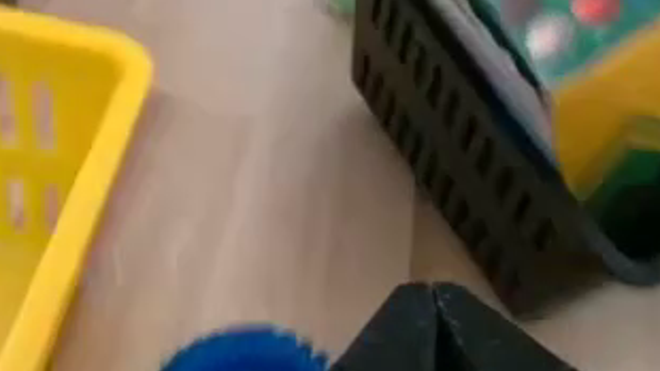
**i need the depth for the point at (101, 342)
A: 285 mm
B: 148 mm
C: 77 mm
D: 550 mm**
B

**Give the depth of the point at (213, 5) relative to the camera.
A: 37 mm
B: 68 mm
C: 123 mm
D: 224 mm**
D

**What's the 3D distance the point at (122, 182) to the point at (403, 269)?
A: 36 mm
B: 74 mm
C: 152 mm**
B

